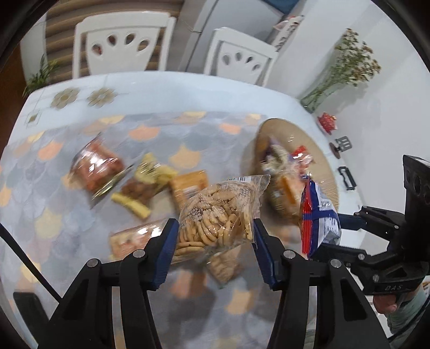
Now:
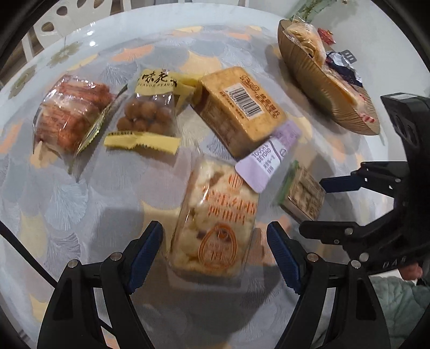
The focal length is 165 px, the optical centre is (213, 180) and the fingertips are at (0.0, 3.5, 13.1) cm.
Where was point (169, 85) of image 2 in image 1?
[154, 178]
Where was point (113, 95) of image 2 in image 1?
[123, 167]
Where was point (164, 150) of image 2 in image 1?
[140, 214]
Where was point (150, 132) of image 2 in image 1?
[137, 201]
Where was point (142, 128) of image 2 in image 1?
[134, 197]
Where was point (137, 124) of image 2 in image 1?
[131, 193]
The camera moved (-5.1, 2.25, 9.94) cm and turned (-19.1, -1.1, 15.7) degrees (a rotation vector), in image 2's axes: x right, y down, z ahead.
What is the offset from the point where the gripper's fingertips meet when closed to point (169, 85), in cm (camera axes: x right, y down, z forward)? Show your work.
Same point in image 1: (154, 178)
Lens distortion: too large to triangulate
Estimated depth ≈ 11.1 cm
Right of the camera ≈ -3.4 cm
Down from the camera ≈ -7.4 cm
Offset = (right, down, depth) − fingertips = (-3.4, -7.4, 11.1) − (0.0, 3.5, 13.1) = (-3.4, -10.9, -2.0) cm
Would the fingertips close on that exact spot? no
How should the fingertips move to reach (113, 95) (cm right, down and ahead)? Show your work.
Same point in image 1: (123, 167)
Lens distortion: too large to triangulate
Estimated depth ≈ 11.9 cm
Right of the camera ≈ -9.3 cm
Down from the camera ≈ -7.9 cm
Offset = (right, down, depth) − fingertips = (-9.3, -7.9, 11.9) − (0.0, 3.5, 13.1) = (-9.3, -11.4, -1.2) cm
Would the fingertips close on that exact spot? no
